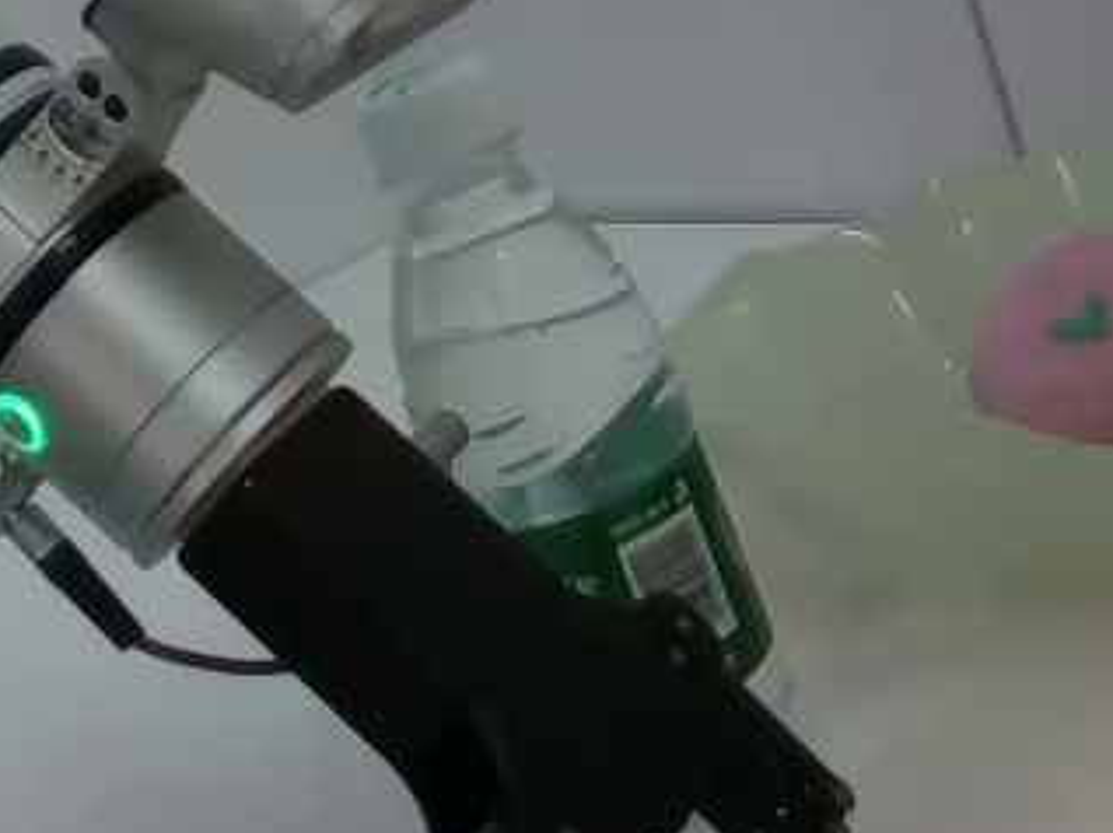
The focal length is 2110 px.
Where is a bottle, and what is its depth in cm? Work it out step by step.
Pixel: (530, 337)
Edges: (465, 419), (661, 343)
Span in pixels = sqrt((661 - 465)^2 + (419 - 343)^2) = 210 px
True span: about 4.7 cm
Distance from the camera = focal length * true span / span in pixels = 2110 * 4.7 / 210 = 47.2 cm
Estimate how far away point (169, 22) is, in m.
0.361
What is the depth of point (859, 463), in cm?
60.3
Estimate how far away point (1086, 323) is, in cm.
54.8
